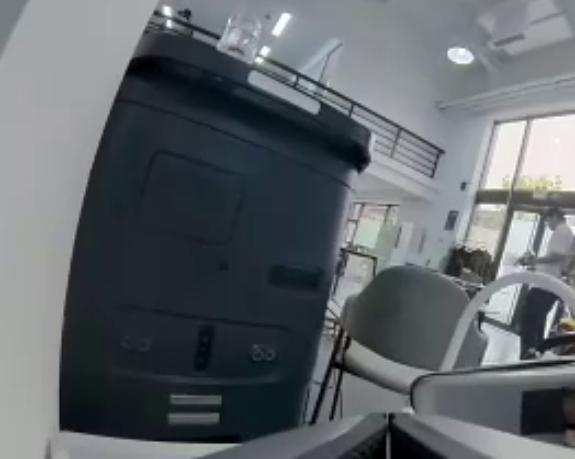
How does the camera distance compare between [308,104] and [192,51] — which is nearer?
[192,51]

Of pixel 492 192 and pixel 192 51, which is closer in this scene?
pixel 192 51

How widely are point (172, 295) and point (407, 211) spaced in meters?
6.611

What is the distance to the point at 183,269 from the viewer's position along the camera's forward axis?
1.842ft

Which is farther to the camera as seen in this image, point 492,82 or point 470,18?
point 492,82

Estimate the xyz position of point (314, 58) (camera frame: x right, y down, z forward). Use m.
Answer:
(0.375, -3.074, 5.686)

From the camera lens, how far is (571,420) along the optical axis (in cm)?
8.6

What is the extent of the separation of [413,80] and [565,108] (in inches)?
114.98

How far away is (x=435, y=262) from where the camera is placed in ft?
19.752

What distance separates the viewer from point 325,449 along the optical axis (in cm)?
8.0

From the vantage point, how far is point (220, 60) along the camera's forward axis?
0.488 metres

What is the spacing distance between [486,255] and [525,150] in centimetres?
215.7

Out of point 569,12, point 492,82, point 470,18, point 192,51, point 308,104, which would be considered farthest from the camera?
point 492,82

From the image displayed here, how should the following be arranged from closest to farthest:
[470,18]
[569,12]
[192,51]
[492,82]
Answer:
[192,51] < [569,12] < [470,18] < [492,82]

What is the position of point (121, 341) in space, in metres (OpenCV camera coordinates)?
(-0.281, 0.178, 0.537)

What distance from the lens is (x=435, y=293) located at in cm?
77.7

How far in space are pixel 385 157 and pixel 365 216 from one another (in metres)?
1.307

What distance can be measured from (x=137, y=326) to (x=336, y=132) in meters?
0.474

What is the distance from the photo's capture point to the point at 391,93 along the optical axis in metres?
5.901

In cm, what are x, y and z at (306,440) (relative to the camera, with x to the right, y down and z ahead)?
(0.3, 6.0, 8.5)

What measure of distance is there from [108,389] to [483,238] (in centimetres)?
622.3

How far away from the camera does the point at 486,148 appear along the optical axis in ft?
18.509

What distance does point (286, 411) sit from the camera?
67.5 centimetres
